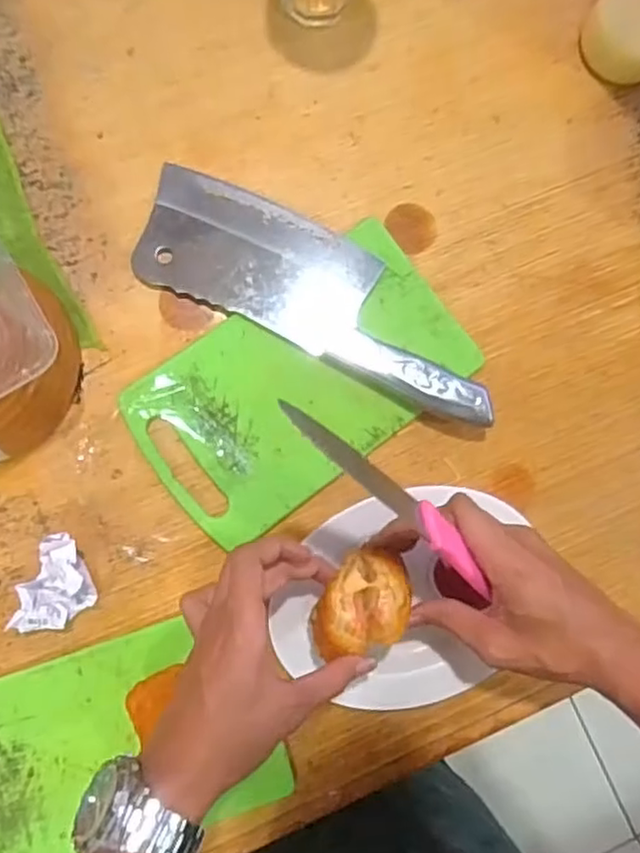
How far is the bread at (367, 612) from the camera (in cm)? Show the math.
Edge pixels: (364, 547), (364, 656)
Real span: about 6.7 cm
Span in pixels = 656 - 547 = 109 px
Focal length: about 660 px
Distance from the camera = focal length * real span / span in pixels = 660 * 6.7 / 109 = 40.6 cm
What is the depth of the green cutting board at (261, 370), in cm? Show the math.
Edge pixels: (163, 485), (429, 285)
Real span: about 23.7 cm
Span in pixels = sqrt((429 - 163)^2 + (485 - 285)^2) = 333 px
Distance from the camera = focal length * real span / span in pixels = 660 * 23.7 / 333 = 47.0 cm
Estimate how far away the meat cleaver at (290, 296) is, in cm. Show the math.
Edge pixels: (139, 237), (490, 398)
Real span: about 27.4 cm
Span in pixels = sqrt((490 - 139)^2 + (398 - 237)^2) = 386 px
Distance from the camera = focal length * real span / span in pixels = 660 * 27.4 / 386 = 46.8 cm
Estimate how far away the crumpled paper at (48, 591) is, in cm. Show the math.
Edge pixels: (53, 534), (53, 631)
Real span: about 6.5 cm
Span in pixels = 631 - 534 = 97 px
Distance from the camera = focal length * real span / span in pixels = 660 * 6.5 / 97 = 44.2 cm
